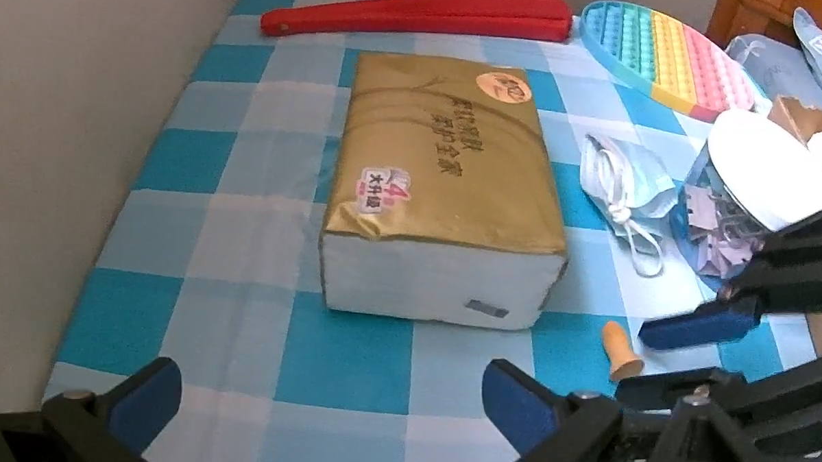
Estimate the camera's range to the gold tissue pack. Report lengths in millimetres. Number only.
199
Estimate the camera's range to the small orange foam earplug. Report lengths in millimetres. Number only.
208
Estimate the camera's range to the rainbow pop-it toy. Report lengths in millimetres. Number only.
397
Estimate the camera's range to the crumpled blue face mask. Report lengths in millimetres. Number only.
246
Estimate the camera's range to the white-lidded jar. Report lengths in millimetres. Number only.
204
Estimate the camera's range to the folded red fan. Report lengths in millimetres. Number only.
399
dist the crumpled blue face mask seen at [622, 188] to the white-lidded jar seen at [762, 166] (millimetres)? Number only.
88
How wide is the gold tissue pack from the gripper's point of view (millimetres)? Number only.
93
